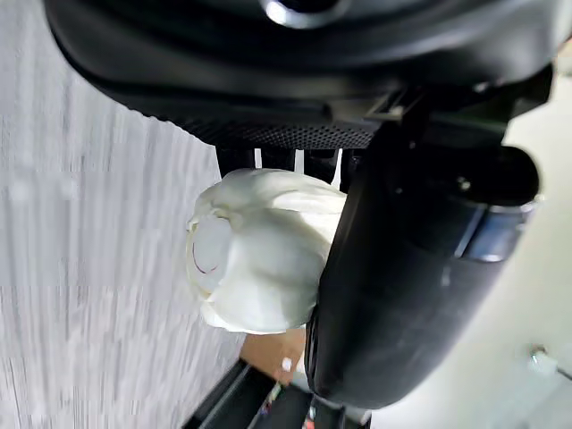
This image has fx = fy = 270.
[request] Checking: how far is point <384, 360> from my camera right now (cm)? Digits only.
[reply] 7
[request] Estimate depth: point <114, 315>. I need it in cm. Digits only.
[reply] 108
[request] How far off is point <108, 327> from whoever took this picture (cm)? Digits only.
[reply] 107
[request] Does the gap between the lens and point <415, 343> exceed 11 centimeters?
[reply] nope
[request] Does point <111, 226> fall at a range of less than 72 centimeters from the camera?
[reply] nope
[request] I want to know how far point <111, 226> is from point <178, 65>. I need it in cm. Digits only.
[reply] 106
